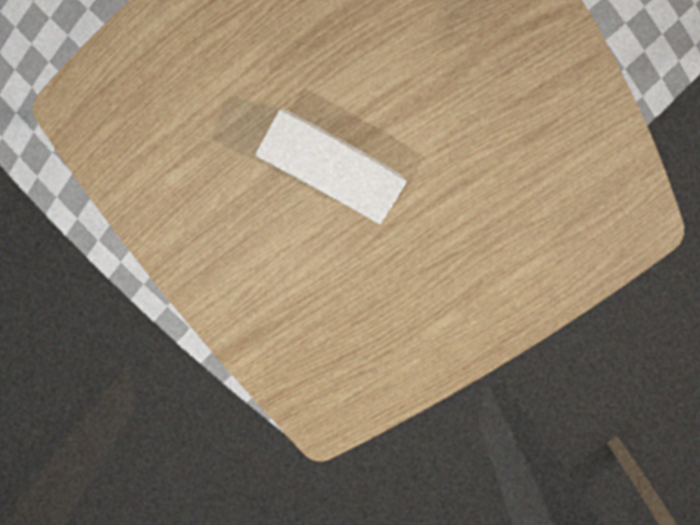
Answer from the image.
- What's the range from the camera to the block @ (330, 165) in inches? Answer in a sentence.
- I'd estimate 12.2 inches.
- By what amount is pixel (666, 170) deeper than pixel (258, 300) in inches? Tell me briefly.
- Around 27.1 inches, I think.
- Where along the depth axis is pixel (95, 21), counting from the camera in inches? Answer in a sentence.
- I'd say 12.3 inches.
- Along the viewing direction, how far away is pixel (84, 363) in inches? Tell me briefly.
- Roughly 49.3 inches from the viewpoint.
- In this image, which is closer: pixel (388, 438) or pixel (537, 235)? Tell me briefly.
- Pixel (537, 235), it seems.
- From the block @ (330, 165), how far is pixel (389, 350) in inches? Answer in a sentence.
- I'd say 6.9 inches.
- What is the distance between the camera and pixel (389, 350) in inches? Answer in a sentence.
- It's about 15.8 inches away.
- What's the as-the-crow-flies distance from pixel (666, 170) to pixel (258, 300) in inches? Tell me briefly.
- Looks like 47.6 inches.
